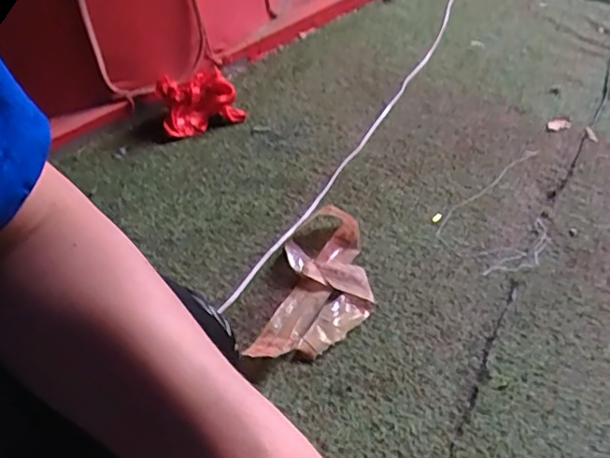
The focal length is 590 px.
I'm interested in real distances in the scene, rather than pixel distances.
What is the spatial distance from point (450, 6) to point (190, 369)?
200.8 cm

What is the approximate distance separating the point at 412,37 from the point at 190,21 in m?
0.670

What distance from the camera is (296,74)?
1.571 m

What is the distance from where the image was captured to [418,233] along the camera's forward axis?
3.549 feet

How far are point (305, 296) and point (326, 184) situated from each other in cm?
32.3

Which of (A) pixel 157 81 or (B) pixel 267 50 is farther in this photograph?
(B) pixel 267 50

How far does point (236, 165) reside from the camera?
124.2cm

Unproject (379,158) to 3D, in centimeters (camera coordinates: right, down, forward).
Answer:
(15.7, -14.8, 124.2)

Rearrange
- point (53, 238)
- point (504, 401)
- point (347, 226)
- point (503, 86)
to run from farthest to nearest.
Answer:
point (503, 86) > point (347, 226) > point (504, 401) > point (53, 238)

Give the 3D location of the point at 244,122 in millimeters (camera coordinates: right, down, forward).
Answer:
(-143, -250, 1399)

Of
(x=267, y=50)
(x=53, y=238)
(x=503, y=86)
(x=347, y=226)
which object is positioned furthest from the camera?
(x=267, y=50)

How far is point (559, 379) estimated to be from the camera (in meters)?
0.840

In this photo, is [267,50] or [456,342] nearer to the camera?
[456,342]

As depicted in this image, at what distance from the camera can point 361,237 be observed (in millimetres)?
1061

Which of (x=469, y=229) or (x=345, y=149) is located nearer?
(x=469, y=229)

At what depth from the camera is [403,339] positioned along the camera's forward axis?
893mm

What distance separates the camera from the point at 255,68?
1588 millimetres

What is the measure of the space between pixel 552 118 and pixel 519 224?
0.387 metres

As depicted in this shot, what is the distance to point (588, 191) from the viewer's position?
1136 millimetres

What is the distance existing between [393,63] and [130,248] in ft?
4.765

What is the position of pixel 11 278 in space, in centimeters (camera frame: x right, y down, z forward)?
(-13.4, 2.2, 27.2)

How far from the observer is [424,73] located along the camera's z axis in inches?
61.04

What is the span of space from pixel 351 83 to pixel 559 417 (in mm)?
1000
